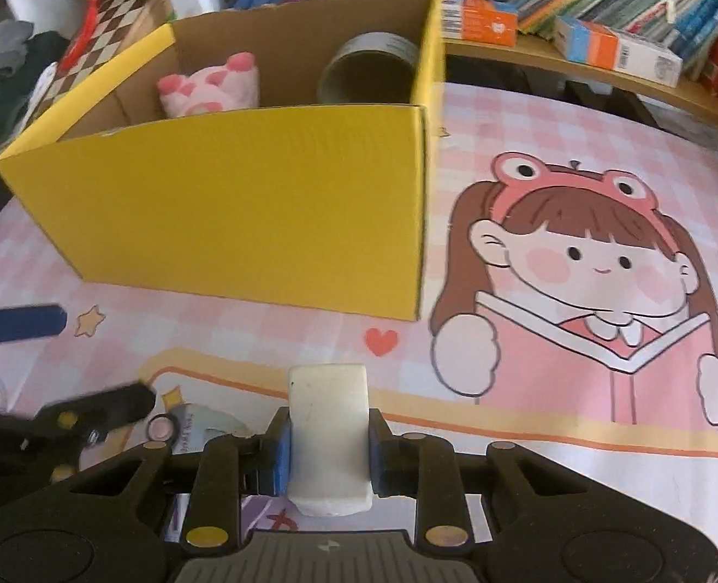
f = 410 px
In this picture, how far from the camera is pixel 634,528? ~0.05m
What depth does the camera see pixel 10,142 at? ~0.36m
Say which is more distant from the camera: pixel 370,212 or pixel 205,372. pixel 205,372
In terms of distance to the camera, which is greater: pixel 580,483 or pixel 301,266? pixel 301,266
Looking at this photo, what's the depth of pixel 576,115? ~0.33m
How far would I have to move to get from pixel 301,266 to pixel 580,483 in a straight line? ~0.15m
